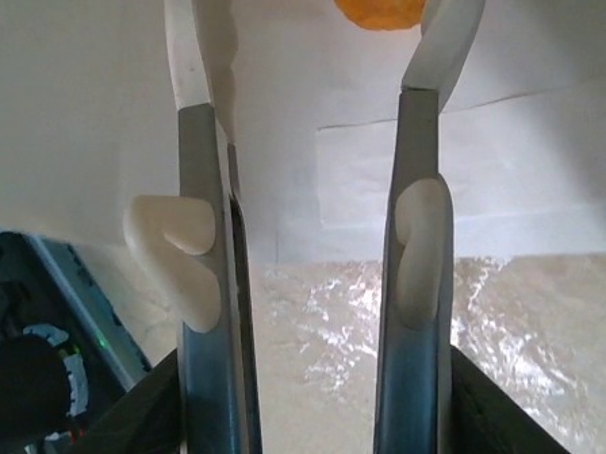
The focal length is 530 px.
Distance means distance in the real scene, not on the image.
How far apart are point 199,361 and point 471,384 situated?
0.127ft

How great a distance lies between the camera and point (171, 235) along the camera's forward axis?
0.079m

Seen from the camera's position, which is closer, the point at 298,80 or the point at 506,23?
the point at 506,23

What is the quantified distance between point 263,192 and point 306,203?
24mm

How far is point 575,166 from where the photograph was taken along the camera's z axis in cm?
18.4

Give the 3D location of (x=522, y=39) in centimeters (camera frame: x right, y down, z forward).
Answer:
(8.0, -6.8, 18.7)

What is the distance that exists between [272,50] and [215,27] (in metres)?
0.158

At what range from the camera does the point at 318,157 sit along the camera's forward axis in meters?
0.234

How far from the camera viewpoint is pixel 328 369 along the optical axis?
244 mm

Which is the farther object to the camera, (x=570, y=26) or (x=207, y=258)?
(x=570, y=26)

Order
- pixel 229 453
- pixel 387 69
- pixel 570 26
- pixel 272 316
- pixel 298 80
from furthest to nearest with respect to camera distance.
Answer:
pixel 272 316 > pixel 298 80 > pixel 387 69 > pixel 570 26 > pixel 229 453

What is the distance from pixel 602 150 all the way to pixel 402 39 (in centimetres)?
8.6

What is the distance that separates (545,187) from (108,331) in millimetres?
259

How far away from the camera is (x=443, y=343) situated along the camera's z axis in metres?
0.075

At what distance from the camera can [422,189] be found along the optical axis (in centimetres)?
7.9

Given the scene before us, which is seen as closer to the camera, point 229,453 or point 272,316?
point 229,453

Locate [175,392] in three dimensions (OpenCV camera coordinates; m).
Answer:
(-0.019, 0.024, 0.079)

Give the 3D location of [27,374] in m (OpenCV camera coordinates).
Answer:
(-0.152, 0.082, 0.298)

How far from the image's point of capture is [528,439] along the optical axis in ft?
0.205

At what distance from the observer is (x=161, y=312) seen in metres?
0.295

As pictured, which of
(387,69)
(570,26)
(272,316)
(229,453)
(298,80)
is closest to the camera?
(229,453)

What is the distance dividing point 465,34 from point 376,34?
5.50 inches

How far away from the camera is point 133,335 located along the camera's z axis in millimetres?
308
